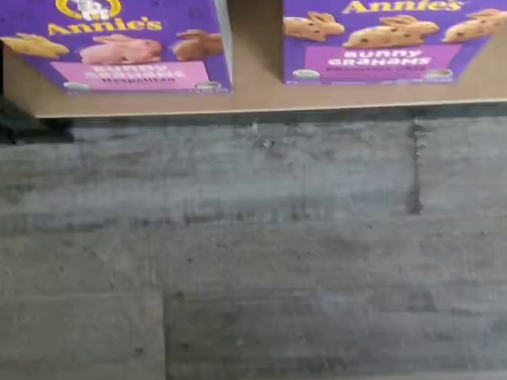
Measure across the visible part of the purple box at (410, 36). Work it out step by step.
Physical span ≈ 13.3 cm
Edges: (285, 36), (488, 36)
Span in the image = 488 - 285 = 203 px
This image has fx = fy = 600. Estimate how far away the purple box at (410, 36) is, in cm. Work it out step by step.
Depth = focal length · physical span / span in the image = 600 · 13.3 / 203 = 39.3 cm
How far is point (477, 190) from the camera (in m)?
0.548
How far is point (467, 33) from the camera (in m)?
0.387
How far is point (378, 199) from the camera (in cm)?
55.1
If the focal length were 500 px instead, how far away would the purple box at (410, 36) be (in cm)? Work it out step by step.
Depth = focal length · physical span / span in the image = 500 · 13.3 / 203 = 32.8 cm
